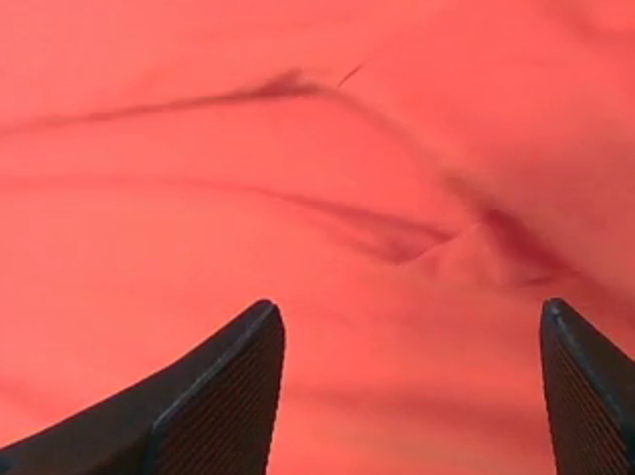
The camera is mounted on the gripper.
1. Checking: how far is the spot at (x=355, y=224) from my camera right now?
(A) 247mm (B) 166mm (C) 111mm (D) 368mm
(A) 247mm
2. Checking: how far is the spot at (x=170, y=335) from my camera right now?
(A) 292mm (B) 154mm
(A) 292mm
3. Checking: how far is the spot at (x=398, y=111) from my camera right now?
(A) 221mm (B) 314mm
(A) 221mm
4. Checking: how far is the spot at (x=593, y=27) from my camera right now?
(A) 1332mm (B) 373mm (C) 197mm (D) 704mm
(C) 197mm
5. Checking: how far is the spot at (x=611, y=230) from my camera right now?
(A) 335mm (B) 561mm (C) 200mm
(C) 200mm
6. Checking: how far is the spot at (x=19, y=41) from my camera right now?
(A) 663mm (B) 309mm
(B) 309mm
